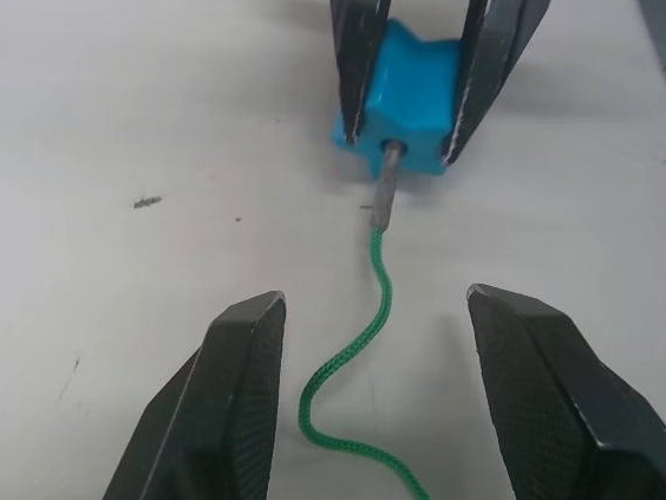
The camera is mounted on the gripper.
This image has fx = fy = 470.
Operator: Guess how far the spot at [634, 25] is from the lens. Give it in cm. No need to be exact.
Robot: 18 centimetres
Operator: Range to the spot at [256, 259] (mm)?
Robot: 118 millimetres
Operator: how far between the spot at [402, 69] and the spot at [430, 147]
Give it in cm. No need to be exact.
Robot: 2 centimetres
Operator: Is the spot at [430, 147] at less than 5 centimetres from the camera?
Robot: no
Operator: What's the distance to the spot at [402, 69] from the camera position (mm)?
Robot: 113 millimetres
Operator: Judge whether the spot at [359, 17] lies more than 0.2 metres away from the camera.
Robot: no
